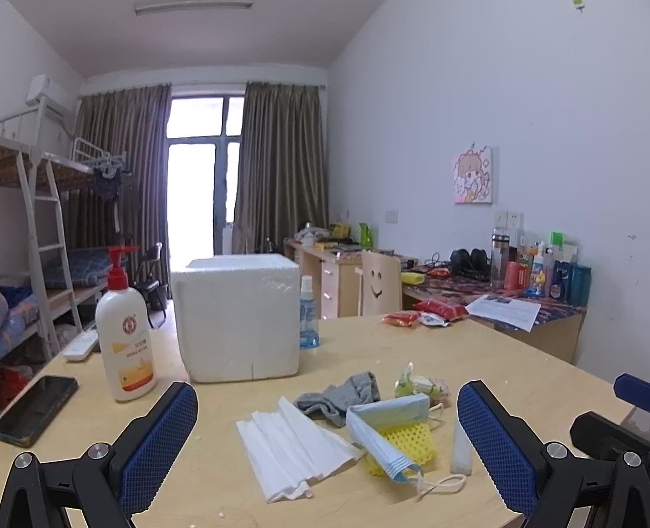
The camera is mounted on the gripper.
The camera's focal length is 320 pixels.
the spot at pixel <166, 123> camera range: 325 cm
camera range gap the spot at pixel <75, 214> over the spot at pixel <486, 460>: 290 cm
measured depth of the spot at pixel <75, 321>: 158 cm
range to the spot at pixel <225, 482>: 22 cm
camera range to the spot at pixel <110, 61>: 264 cm
